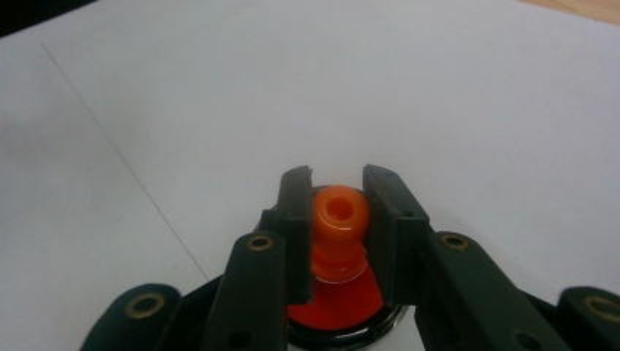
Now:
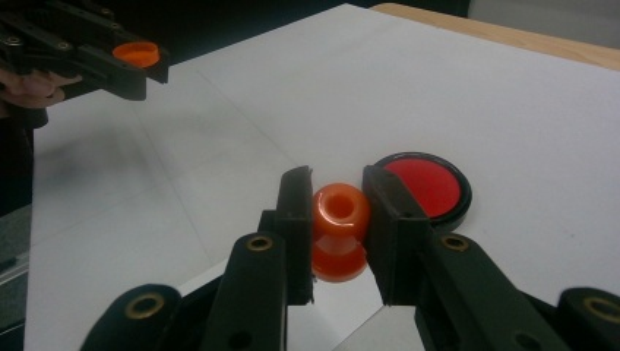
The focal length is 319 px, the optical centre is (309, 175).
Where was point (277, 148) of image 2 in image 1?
[133, 179]
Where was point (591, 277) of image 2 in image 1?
out of view
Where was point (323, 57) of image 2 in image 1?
[221, 17]
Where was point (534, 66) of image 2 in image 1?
[498, 19]
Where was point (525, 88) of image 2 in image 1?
[489, 54]
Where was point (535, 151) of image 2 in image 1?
[509, 163]
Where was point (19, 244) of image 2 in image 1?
out of view
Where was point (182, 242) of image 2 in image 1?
out of view
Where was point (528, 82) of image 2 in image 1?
[492, 45]
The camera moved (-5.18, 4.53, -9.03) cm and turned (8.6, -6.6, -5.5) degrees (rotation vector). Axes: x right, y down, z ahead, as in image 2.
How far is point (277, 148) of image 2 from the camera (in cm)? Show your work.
In image 1: (133, 179)
Lens distortion: small
With the camera's turn undone = (133, 179) rotated by (-8.6, 6.6, 5.5) degrees = (175, 211)
Disparity in x = 175 - 277 = -102 px
Pixels from centre = 175 - 309 = -134 px
Depth = (focal length * move right - pixels from centre * move ahead) / disparity = (319 * (-5.18) - (-134) * (-9.03)) / (-102) = (-1652.42 - 1210.02) / (-102) = -2862.44 / (-102) = 28.1 cm
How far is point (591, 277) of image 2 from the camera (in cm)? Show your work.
In image 1: out of view, so can't triangulate
Estimated depth ≈ 16.3 cm
